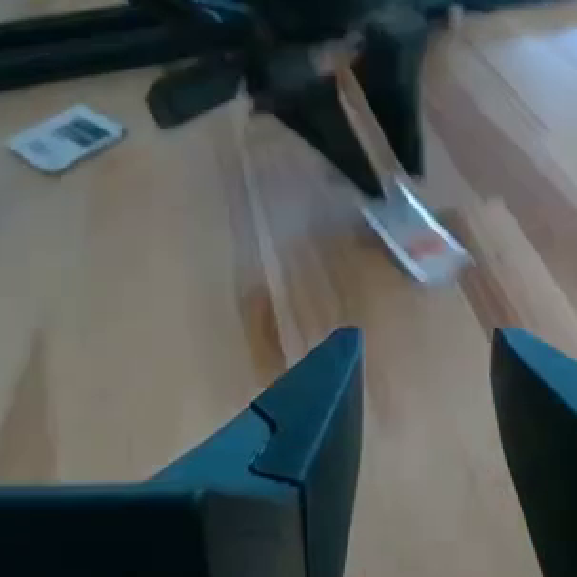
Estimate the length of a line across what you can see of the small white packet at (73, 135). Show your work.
True size ~ 5.5 cm
Endpoints: (26, 159), (107, 118)
Size in pixels = sqrt((107 - 26)**2 + (159 - 118)**2) = 91 px
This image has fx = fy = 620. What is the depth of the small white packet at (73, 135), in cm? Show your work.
Depth = focal length * true size / size in pixels = 620 * 5.5 / 91 = 37.5 cm
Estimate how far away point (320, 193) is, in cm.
34.5
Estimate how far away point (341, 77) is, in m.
0.291
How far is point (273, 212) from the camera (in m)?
0.334
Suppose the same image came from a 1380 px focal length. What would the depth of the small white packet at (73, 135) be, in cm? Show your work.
Depth = focal length * true size / size in pixels = 1380 * 5.5 / 91 = 83.4 cm
